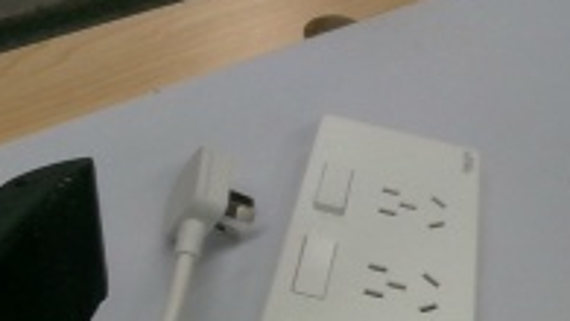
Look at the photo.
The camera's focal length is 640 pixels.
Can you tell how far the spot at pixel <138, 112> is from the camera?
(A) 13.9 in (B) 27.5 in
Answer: A
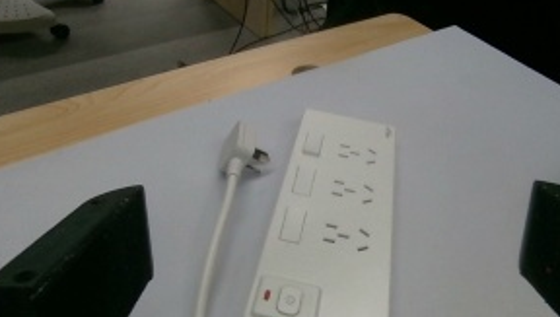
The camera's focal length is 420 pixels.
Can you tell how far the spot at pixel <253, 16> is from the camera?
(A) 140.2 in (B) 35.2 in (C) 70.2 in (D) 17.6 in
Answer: C
